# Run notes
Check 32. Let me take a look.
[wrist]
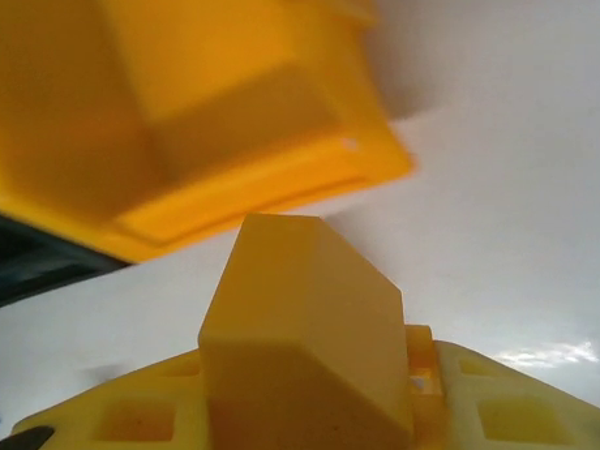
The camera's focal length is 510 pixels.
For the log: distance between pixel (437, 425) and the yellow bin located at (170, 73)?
Approximately 18.3 cm
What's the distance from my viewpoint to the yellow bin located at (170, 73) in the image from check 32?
Approximately 21.2 cm
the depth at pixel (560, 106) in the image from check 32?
Approximately 16.6 cm
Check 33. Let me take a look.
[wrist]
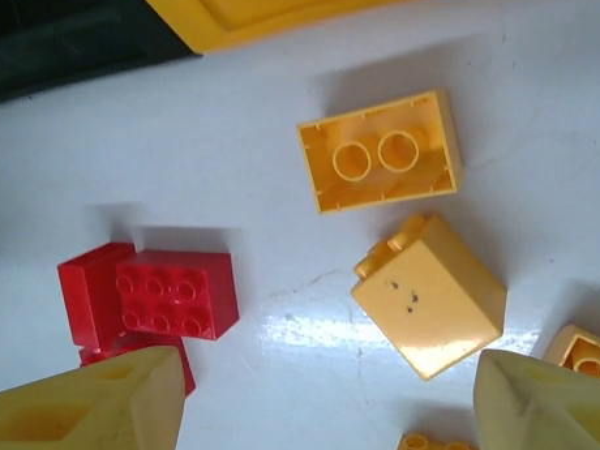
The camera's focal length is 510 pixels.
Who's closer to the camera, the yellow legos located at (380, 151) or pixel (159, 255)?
The yellow legos located at (380, 151)
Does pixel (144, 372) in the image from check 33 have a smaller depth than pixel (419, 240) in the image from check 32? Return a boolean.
True
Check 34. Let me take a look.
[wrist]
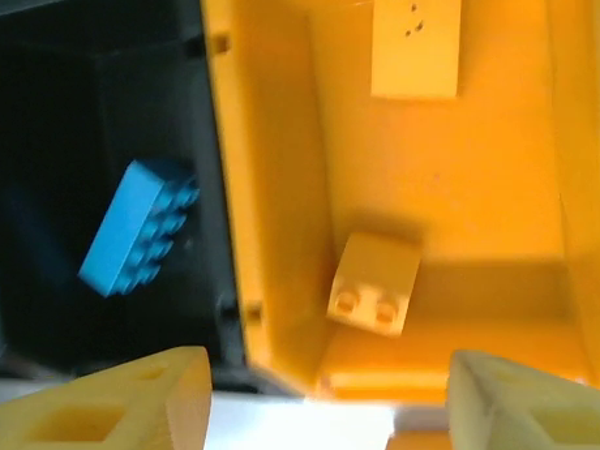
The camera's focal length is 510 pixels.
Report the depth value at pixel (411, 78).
Approximately 18.5 cm
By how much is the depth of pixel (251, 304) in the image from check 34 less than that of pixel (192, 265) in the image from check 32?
6.9 cm
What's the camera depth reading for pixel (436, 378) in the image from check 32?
Approximately 8.0 cm
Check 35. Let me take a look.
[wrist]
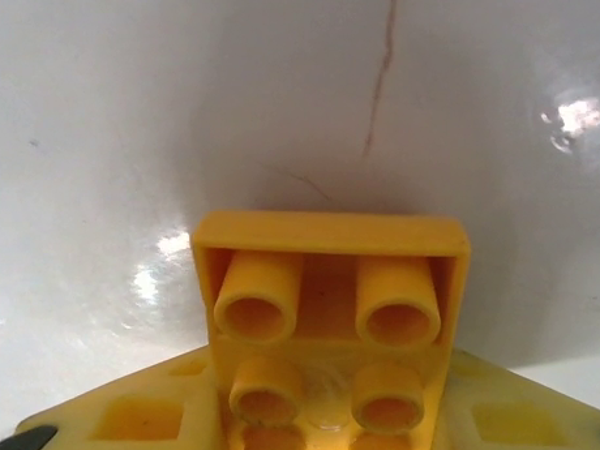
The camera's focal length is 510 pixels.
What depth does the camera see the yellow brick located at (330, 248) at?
Approximately 5.8 cm
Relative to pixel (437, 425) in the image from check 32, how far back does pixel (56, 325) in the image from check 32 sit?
Approximately 21.6 cm
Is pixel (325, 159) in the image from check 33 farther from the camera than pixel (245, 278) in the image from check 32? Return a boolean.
True
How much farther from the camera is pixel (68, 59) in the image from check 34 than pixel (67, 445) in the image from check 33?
18.8 cm
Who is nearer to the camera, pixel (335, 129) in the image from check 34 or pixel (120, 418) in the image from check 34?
Pixel (120, 418) in the image from check 34
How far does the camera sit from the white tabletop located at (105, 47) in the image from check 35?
Approximately 6.8 cm
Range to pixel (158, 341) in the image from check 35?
Approximately 10.1 cm
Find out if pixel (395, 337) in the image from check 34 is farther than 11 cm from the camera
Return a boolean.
True
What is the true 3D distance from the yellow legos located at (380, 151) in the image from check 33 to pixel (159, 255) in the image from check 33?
Approximately 12.0 cm
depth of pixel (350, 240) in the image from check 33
Approximately 20.0 cm
